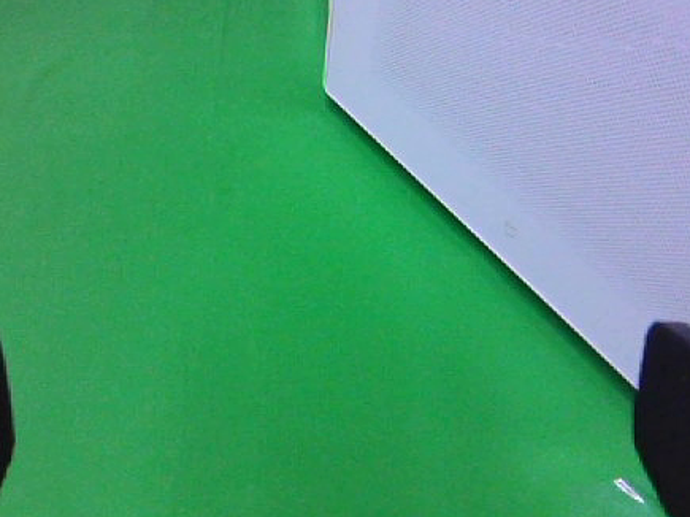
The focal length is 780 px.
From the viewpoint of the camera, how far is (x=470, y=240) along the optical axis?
482mm

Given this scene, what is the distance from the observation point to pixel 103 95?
0.538m

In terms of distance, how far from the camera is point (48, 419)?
395 mm

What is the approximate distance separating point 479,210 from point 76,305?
227 millimetres

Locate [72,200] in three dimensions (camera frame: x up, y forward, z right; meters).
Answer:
(0.036, 0.479, -0.168)

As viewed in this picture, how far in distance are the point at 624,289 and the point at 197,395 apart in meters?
0.213

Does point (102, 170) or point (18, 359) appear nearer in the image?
point (18, 359)

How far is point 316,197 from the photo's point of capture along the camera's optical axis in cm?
49.3

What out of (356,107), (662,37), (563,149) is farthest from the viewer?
(356,107)

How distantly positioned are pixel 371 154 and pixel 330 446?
0.204 metres

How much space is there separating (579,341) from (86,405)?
26.3 cm

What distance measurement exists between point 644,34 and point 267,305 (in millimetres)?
248

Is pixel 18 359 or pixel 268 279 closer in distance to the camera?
pixel 18 359

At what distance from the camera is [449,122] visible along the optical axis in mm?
414

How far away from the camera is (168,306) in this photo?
0.438 meters

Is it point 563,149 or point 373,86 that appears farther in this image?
point 373,86

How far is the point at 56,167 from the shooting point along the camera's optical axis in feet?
1.622

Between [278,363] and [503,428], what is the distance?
0.120m

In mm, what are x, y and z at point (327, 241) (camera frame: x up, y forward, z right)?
(10, 473, -11)

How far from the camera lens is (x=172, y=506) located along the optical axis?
1.228ft

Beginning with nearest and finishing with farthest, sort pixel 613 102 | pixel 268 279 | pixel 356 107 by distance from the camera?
1. pixel 613 102
2. pixel 268 279
3. pixel 356 107

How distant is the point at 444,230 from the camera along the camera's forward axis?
0.484 metres

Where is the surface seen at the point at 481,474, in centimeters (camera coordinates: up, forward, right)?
(-10.3, 39.4, 6.6)
